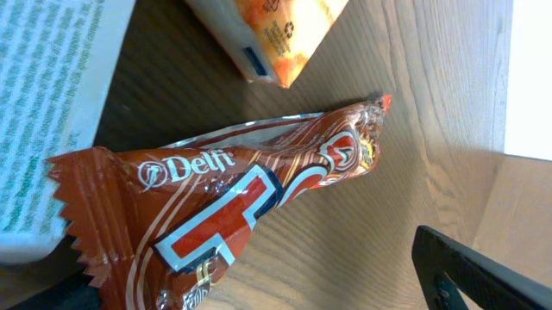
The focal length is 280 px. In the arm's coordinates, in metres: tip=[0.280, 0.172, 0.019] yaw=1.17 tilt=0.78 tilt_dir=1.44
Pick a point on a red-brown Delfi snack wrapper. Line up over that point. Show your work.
Red-brown Delfi snack wrapper: at (216, 214)
Going straight down, the gripper lands at: (221, 224)
Error right in the picture ≈ -0.023 m
Error up in the picture ≈ 0.023 m
Picture right, in the arm's axes = (cos(yaw), sin(yaw)) = (cos(1.17), sin(1.17)) = (0.390, 0.921)
Picture up, in the arm's axes = (-sin(yaw), cos(yaw)) = (-0.921, 0.390)
Move = error right · picture right + error up · picture up = -0.023 · (0.390, 0.921) + 0.023 · (-0.921, 0.390) = (-0.030, -0.012) m
New position = tip + move = (0.280, 0.172) + (-0.030, -0.012) = (0.250, 0.160) m
Length of the move = √((-0.030)² + (-0.012)²) = 0.032 m
Lined up before the move (within 0.02 m)? 0.032 ≥ 0.02, so no
